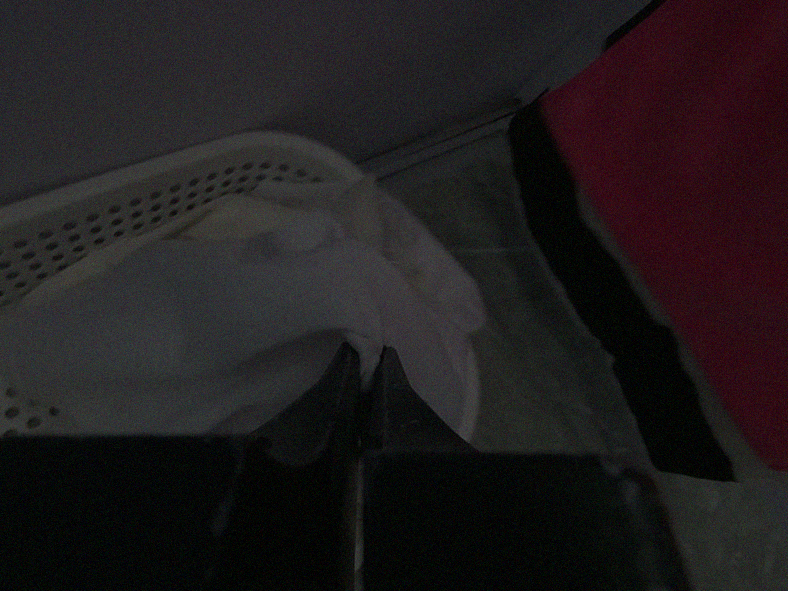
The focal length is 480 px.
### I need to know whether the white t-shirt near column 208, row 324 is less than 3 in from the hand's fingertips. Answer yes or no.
yes

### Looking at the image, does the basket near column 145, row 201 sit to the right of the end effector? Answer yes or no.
no

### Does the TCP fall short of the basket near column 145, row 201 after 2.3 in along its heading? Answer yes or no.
yes

